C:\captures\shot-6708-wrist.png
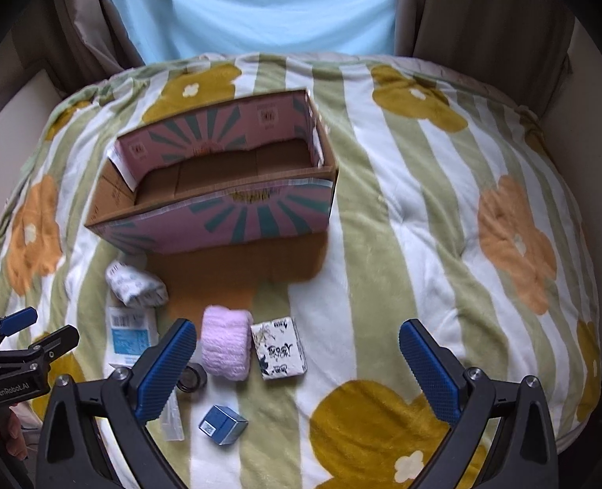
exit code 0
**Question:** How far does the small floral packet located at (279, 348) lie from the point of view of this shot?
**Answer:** 23.7 cm

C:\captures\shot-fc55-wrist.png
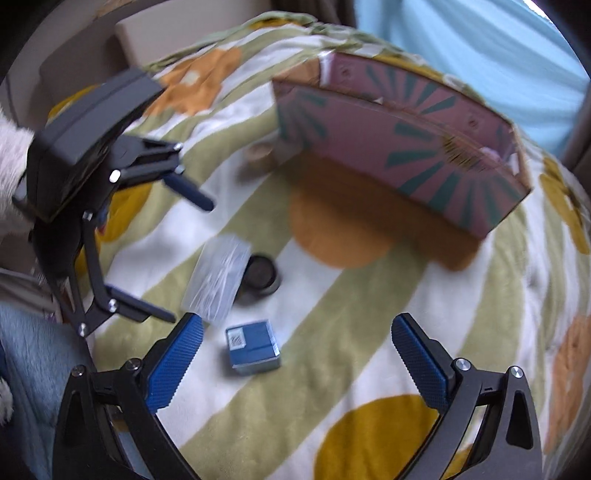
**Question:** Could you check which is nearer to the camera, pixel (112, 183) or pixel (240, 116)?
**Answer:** pixel (112, 183)

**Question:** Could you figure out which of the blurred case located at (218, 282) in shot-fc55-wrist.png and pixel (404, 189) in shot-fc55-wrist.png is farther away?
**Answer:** pixel (404, 189) in shot-fc55-wrist.png

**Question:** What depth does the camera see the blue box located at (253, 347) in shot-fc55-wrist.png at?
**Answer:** 16.5 cm

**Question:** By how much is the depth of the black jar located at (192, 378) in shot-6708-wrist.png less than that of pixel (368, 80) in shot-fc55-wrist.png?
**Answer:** 5.2 cm

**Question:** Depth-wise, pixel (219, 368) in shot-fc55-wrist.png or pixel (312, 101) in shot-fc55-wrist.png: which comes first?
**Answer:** pixel (219, 368) in shot-fc55-wrist.png

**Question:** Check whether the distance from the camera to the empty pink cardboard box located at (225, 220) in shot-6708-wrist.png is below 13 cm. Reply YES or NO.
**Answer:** NO

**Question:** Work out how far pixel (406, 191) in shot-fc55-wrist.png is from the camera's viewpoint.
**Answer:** 23.2 cm

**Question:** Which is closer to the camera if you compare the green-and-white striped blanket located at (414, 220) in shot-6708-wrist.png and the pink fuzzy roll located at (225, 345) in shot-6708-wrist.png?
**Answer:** the pink fuzzy roll

